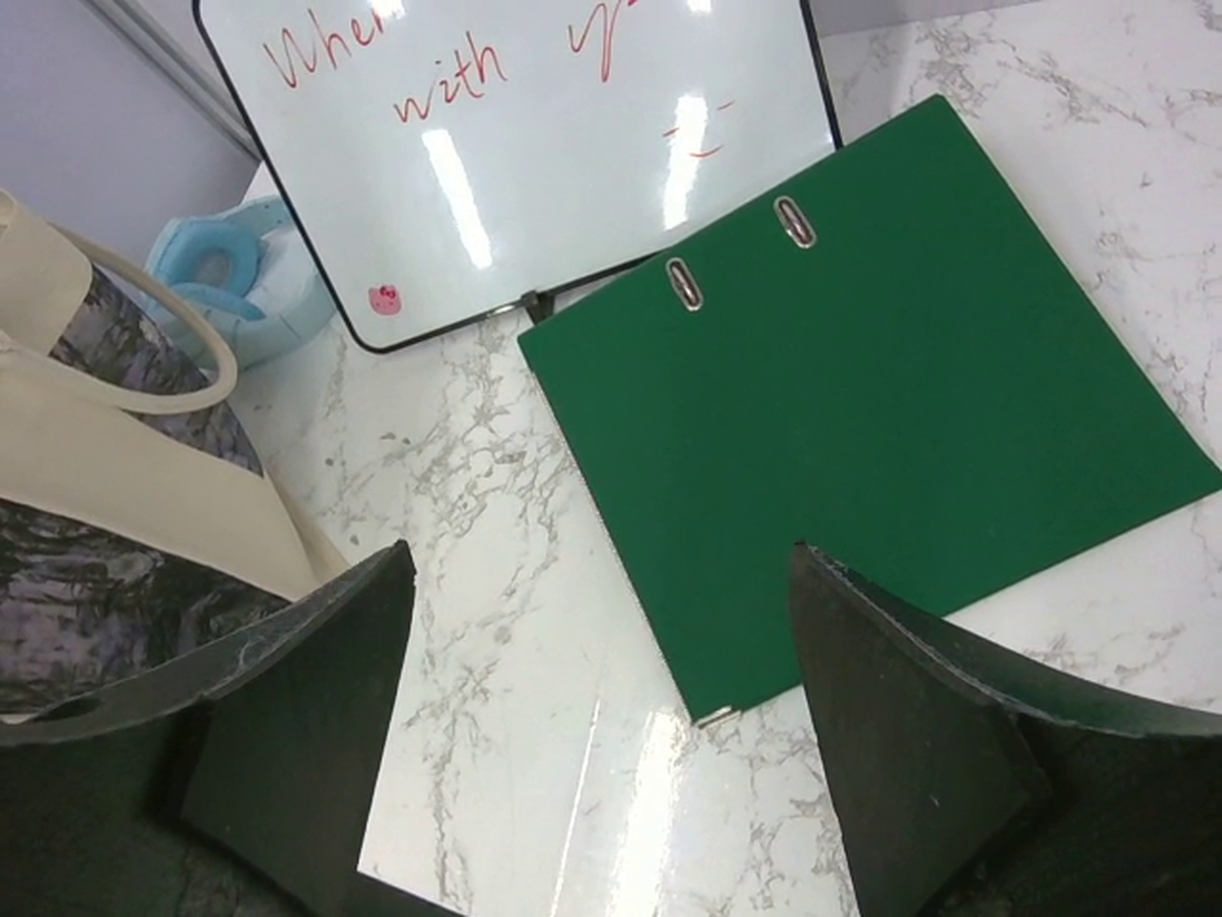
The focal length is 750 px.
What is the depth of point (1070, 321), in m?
0.423
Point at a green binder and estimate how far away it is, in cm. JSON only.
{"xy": [860, 421], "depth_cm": 44.3}
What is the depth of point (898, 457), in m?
0.434
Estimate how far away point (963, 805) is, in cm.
7.6
